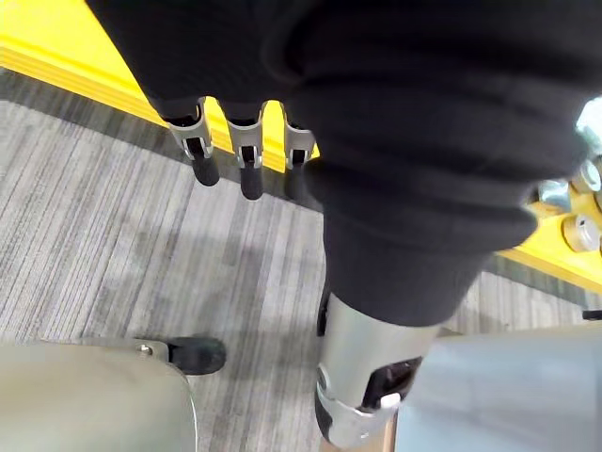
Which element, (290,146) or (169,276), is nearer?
(290,146)

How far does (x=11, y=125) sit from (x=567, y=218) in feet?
3.708

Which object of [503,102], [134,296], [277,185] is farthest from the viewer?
[277,185]

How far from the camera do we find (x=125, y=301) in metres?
0.494

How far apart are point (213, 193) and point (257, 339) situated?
1.021 feet

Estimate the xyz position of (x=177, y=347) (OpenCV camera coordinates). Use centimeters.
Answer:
(-23.2, 19.8, 50.3)

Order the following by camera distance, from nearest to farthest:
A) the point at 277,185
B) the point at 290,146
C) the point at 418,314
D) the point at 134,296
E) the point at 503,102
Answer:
the point at 503,102 < the point at 418,314 < the point at 290,146 < the point at 134,296 < the point at 277,185

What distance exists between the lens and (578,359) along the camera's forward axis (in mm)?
273

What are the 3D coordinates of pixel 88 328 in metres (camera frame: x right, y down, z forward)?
(-0.361, 0.153, 0.468)

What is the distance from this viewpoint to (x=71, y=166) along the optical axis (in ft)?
1.688

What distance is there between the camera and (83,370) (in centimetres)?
14.8

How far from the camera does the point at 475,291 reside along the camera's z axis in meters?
0.789

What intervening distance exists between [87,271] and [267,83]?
0.567m

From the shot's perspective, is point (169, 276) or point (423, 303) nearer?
point (423, 303)

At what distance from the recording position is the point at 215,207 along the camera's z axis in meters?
0.590

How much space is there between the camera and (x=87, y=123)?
21.27 inches

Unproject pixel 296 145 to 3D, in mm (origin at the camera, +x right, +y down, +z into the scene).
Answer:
(-6, -46, 147)

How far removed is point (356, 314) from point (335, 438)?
2.48 inches

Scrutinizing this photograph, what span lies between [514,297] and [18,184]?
118.6 cm

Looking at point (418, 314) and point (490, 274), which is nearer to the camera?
point (418, 314)

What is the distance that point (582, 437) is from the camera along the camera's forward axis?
250mm

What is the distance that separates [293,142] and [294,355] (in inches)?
20.46

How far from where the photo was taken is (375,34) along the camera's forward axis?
42mm
